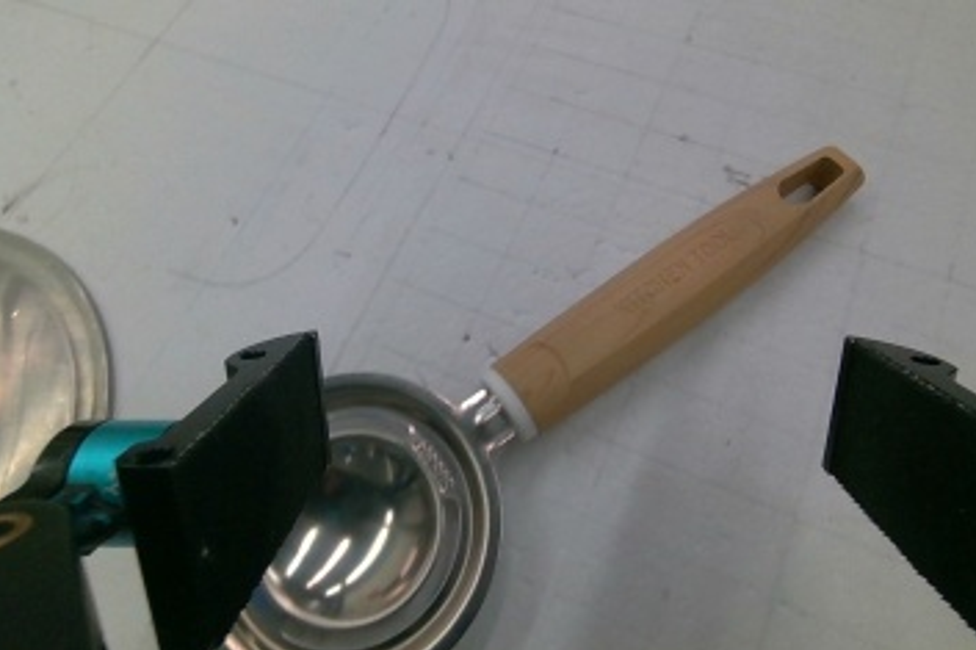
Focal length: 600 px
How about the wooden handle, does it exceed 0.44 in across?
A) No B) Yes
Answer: B)
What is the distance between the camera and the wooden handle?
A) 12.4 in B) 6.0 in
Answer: B)
